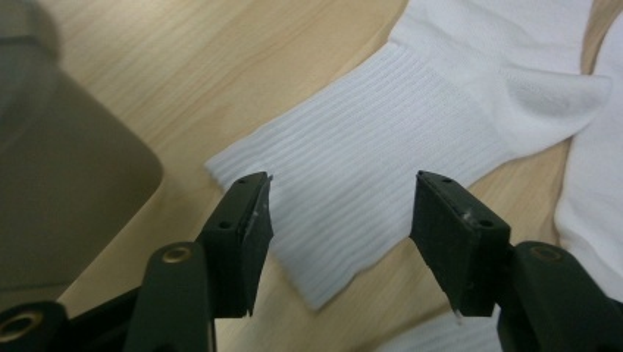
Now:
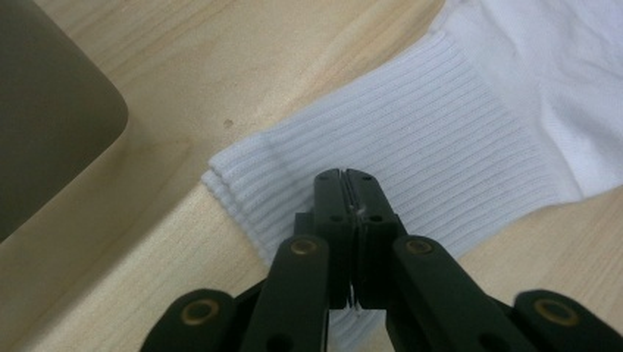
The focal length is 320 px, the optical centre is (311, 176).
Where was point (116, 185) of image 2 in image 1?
[156, 230]
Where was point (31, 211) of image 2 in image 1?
[91, 258]
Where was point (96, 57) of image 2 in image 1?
[139, 133]
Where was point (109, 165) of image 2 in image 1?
[150, 214]
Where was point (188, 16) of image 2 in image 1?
[206, 91]
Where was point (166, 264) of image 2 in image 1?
hidden
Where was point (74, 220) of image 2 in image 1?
[123, 263]
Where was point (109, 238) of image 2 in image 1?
hidden
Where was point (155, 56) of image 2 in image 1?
[182, 125]
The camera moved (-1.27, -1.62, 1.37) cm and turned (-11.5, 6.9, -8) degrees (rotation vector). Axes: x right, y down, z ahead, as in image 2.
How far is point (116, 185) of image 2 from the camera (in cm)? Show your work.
Same point in image 1: (156, 230)
Lens distortion: small
With the camera's turn undone = (156, 230) rotated by (11.5, -6.9, 8) degrees = (105, 141)
Disparity in y = 141 - 185 = -44 px
Pixels from centre = 141 - 176 = -35 px
Depth = (focal length * move down - pixels from centre * move ahead) / disparity = (320 * (-1.62) - (-35) * 1.37) / (-44) = (-518.4 - (-47.95)) / (-44) = -470.45 / (-44) = 10.7 cm
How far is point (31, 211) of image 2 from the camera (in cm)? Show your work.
Same point in image 1: (91, 258)
Lens distortion: small
With the camera's turn undone = (91, 258) rotated by (11.5, -6.9, 8) degrees = (29, 161)
Disparity in y = 161 - 211 = -50 px
Pixels from centre = 161 - 176 = -15 px
Depth = (focal length * move down - pixels from centre * move ahead) / disparity = (320 * (-1.62) - (-15) * 1.37) / (-50) = (-518.4 - (-20.55)) / (-50) = -497.85 / (-50) = 10.0 cm
